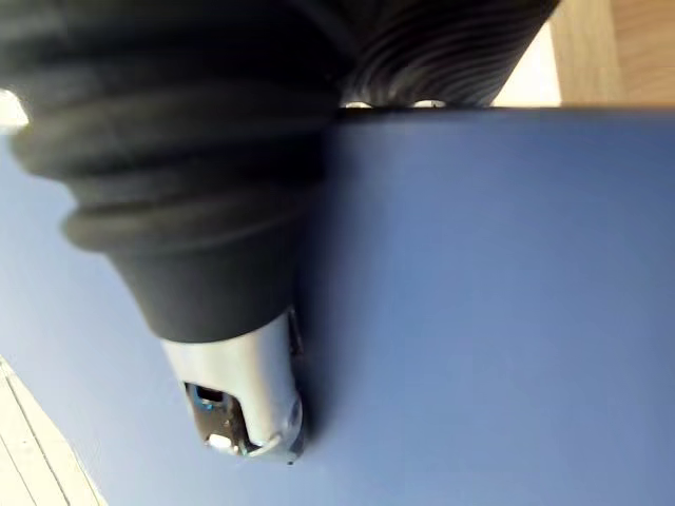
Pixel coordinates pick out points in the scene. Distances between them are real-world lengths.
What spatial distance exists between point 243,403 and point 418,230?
59 millimetres

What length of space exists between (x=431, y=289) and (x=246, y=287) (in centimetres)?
4.7

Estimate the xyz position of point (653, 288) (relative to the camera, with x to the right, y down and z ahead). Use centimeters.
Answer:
(6.5, 0.4, 6.2)

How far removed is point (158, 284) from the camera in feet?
0.209

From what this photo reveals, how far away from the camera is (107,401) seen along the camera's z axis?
136 mm

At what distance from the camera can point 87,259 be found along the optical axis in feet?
0.335

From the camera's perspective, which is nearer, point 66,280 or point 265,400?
point 265,400

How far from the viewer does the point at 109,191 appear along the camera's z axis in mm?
57

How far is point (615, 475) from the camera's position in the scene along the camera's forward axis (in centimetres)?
7.5

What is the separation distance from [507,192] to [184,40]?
6.2 cm

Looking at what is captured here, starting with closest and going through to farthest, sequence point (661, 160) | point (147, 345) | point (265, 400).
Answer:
point (661, 160)
point (265, 400)
point (147, 345)

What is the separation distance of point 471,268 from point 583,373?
0.033 meters

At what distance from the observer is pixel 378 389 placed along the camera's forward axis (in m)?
0.099

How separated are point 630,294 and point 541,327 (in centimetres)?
1.7

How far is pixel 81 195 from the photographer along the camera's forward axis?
61 mm

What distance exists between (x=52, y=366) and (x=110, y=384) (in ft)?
0.124

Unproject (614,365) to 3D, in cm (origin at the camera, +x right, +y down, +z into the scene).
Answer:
(6.2, 2.2, 6.7)

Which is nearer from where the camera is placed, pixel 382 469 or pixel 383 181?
pixel 383 181

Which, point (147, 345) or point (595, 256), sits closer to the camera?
point (595, 256)

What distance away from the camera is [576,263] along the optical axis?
0.066 metres

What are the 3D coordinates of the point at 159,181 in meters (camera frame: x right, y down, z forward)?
(-0.030, -0.015, 0.055)

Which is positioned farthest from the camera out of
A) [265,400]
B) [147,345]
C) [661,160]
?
[147,345]

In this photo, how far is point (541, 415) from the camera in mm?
116
